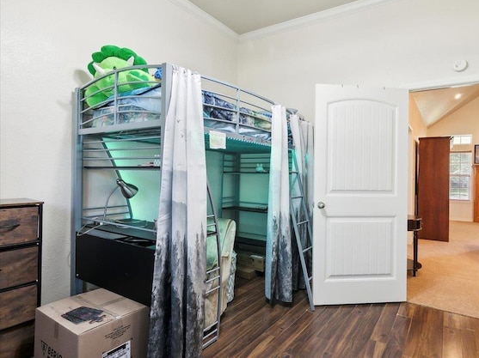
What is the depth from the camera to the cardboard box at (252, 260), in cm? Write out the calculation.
Edges: (237, 258), (265, 264)
True size parallel to the image plane ≈ 34.1 cm
Apparent size = √((265 - 237)² + (264 - 258)²) = 29 px
Focal length ≈ 280 px
Depth = focal length × true size / apparent size = 280 × 34.1 / 29 = 329.2 cm
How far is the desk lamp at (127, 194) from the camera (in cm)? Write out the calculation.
Edges: (124, 180), (104, 219)
True size parallel to the image plane ≈ 31.4 cm
Apparent size = √((124 - 104)² + (219 - 180)²) = 44 px
Depth = focal length × true size / apparent size = 280 × 31.4 / 44 = 199.8 cm
